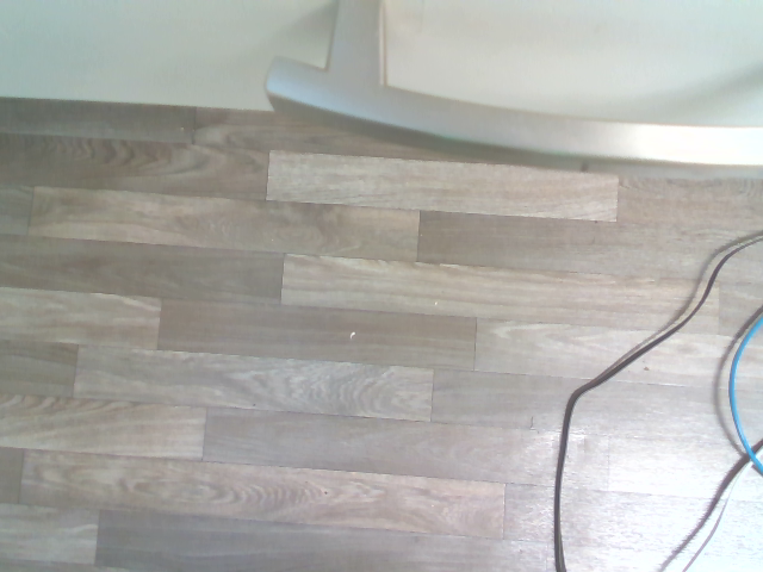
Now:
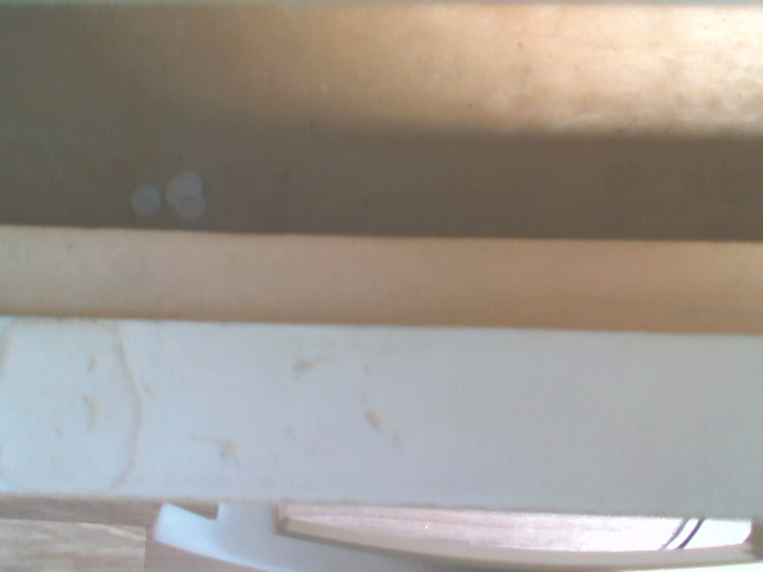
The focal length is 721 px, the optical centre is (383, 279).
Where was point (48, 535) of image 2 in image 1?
[62, 305]
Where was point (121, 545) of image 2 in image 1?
[135, 315]
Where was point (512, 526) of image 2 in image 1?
[519, 304]
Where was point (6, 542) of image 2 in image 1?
[19, 312]
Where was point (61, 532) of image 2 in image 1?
[76, 301]
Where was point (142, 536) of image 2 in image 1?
[157, 307]
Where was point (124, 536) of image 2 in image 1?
[139, 307]
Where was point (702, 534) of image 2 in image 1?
[705, 312]
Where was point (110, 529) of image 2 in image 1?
[125, 300]
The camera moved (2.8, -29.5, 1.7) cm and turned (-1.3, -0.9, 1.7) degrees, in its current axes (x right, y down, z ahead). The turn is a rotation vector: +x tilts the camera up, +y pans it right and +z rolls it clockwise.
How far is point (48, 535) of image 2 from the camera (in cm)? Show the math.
In image 1: (62, 305)
Lens distortion: small
Corrected for the turn = (62, 305) rotated by (1.3, 0.9, -1.7) degrees = (76, 298)
Parallax in y = 298 - 535 = -237 px
Pixels from centre = 298 - 279 = 19 px
Depth = (focal length × move down - pixels from centre × move ahead) / parallax = (721 × (-29.5) - 19 × 1.7) / (-237) = (-21269.5 - 32.3) / (-237) = -21301.8 / (-237) = 89.9 cm
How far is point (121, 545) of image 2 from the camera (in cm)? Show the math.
In image 1: (135, 315)
Lens distortion: small
Corrected for the turn = (135, 315) rotated by (1.3, 0.9, -1.7) degrees = (149, 306)
Parallax in y = 306 - 545 = -239 px
Pixels from centre = 306 - 279 = 27 px
Depth = (focal length × move down - pixels from centre × move ahead) / parallax = (721 × (-29.5) - 27 × 1.7) / (-239) = (-21269.5 - 45.9) / (-239) = -21315.4 / (-239) = 89.2 cm
